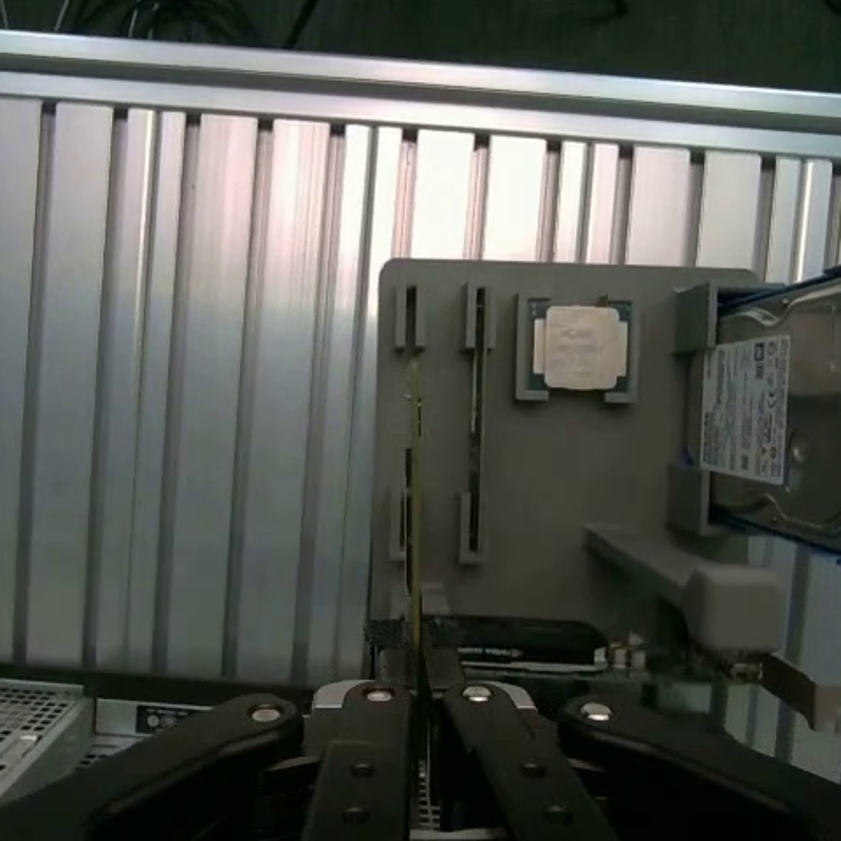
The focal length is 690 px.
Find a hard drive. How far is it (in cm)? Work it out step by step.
Location: (817, 445)
Opposite edges: (815, 282), (815, 545)
Span in pixels = 545 - 282 = 263 px
Real span ≈ 10.2 cm
Depth = focal length · real span / span in pixels = 690 · 10.2 / 263 = 26.8 cm
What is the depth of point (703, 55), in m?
1.195
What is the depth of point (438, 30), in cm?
118.3
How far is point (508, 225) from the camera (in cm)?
38.0
